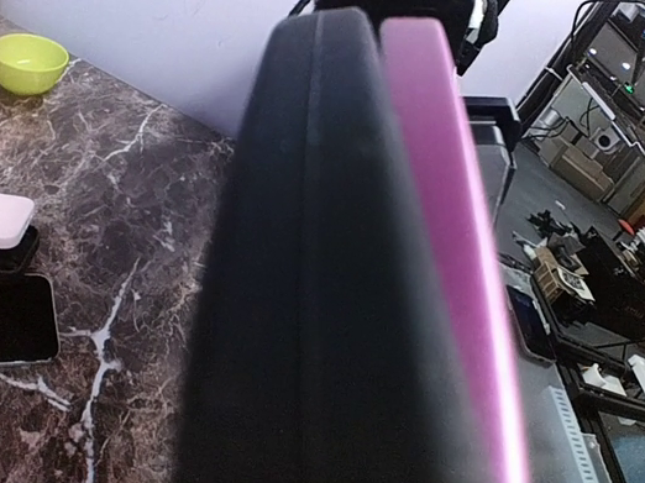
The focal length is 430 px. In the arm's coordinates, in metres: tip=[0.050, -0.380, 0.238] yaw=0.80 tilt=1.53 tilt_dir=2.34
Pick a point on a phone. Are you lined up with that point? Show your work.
Phone: at (26, 329)
Spot straight below the gripper: below the picture
Error right in the picture ≈ -0.170 m
Error up in the picture ≈ 0.098 m
Picture right, in the arm's axes = (cos(yaw), sin(yaw)) = (cos(0.80), sin(0.80)) = (0.697, 0.717)
Picture up, in the arm's axes = (-sin(yaw), cos(yaw)) = (-0.717, 0.697)
Move = error right × picture right + error up × picture up = -0.170 × (0.697, 0.717) + 0.098 × (-0.717, 0.697) = (-0.189, -0.054) m
Goal = tip + move = (0.050, -0.380) + (-0.189, -0.054) = (-0.139, -0.434) m
Length of the move = √((-0.189)² + (-0.054)²) = 0.197 m
Lined up (within 0.02 m)? 0.197 ≥ 0.02, so no
